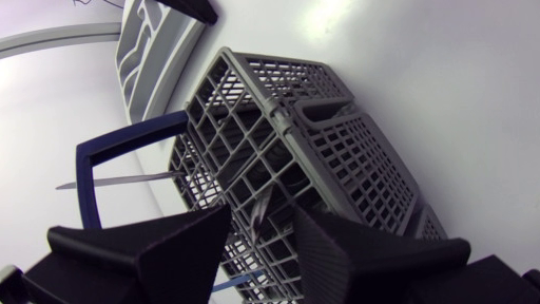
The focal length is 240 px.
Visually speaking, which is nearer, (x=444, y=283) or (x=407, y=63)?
(x=444, y=283)

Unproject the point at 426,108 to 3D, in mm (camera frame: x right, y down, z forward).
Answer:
(127, -35, 162)

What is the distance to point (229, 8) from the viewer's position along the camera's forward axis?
280mm

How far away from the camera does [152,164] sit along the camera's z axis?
0.606 meters

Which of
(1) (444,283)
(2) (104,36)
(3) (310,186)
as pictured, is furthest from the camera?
(2) (104,36)

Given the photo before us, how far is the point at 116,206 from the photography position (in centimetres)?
60.1

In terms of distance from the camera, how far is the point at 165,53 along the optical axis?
0.400 meters

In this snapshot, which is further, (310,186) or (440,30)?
(440,30)

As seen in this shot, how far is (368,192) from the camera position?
129 millimetres

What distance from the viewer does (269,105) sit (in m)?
0.115

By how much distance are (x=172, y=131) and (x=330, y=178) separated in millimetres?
118

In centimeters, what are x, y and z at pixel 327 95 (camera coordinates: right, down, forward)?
(4.3, -4.2, 17.2)

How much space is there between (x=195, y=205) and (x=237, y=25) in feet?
0.738

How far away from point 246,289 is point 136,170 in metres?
0.669

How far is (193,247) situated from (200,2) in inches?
5.40

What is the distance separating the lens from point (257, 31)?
258 millimetres

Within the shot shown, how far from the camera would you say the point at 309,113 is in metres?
0.148

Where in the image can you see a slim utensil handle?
(259,212)
